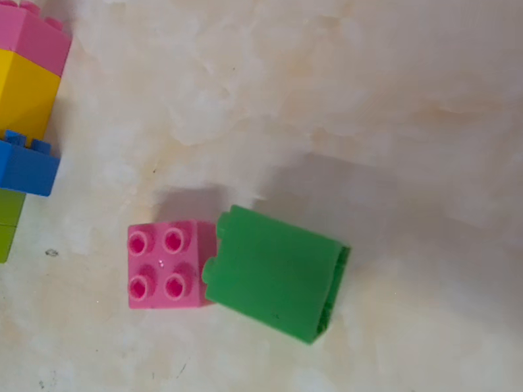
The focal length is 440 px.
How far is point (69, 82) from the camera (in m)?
0.231
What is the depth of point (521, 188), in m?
0.147
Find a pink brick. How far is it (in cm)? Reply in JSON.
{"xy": [167, 266], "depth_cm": 17.4}
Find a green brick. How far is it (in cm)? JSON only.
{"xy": [273, 271], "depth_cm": 14.4}
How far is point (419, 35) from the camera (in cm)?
16.5
